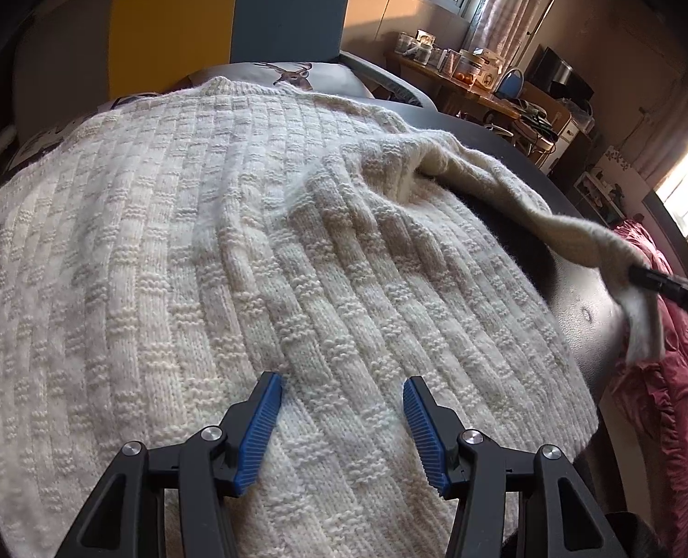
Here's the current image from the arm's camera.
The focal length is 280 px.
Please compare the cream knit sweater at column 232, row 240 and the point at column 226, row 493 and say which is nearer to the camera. the point at column 226, row 493
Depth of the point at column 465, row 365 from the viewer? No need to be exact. about 5 inches
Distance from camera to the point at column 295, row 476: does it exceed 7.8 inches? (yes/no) no
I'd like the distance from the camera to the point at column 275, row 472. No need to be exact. about 3 inches
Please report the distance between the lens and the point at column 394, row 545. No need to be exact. about 3 inches
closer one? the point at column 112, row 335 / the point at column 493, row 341 the point at column 112, row 335
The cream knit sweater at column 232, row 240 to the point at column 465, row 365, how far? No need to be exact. about 6 inches
